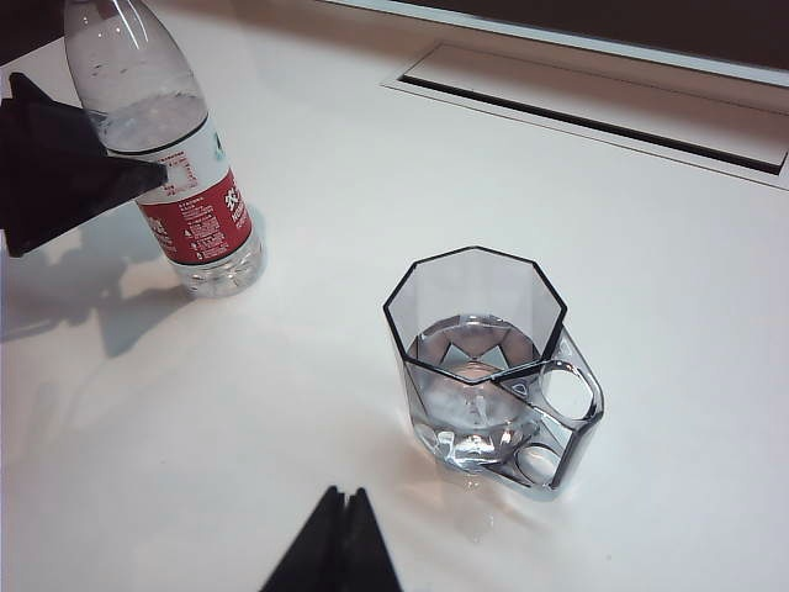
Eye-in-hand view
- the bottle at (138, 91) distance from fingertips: 26.6 centimeters
